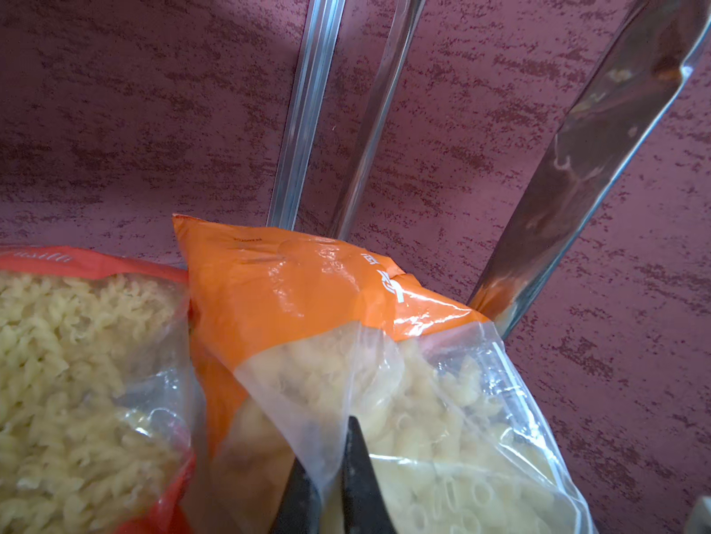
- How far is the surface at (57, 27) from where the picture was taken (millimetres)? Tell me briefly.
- Close to 221 mm.
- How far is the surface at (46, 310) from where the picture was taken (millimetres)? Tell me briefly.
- Close to 115 mm.
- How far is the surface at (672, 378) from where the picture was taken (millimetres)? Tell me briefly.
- Close to 258 mm.
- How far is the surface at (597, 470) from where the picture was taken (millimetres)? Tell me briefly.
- Close to 296 mm.
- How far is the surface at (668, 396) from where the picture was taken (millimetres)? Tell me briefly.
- Close to 261 mm.
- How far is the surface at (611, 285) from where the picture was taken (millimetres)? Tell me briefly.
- Close to 270 mm.
